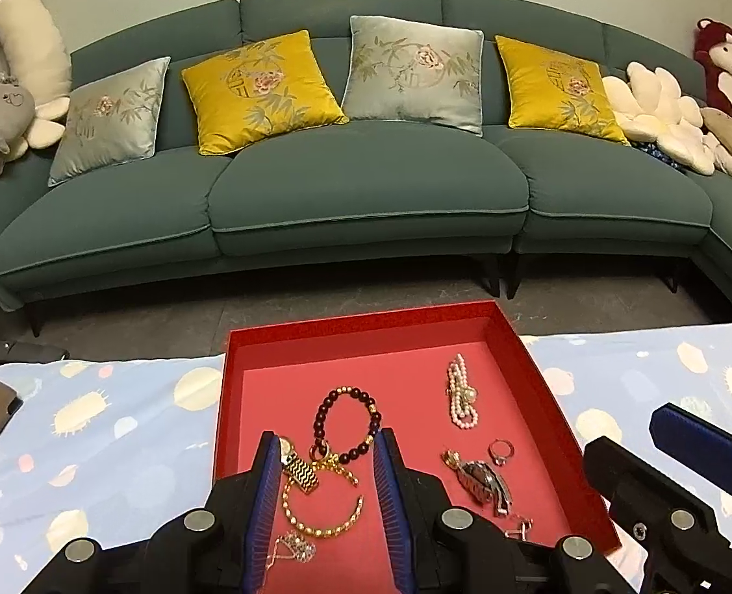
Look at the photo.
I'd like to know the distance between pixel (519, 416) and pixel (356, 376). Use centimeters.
14.5

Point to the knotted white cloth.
no knotted white cloth in this image

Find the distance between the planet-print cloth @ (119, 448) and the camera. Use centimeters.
27.7

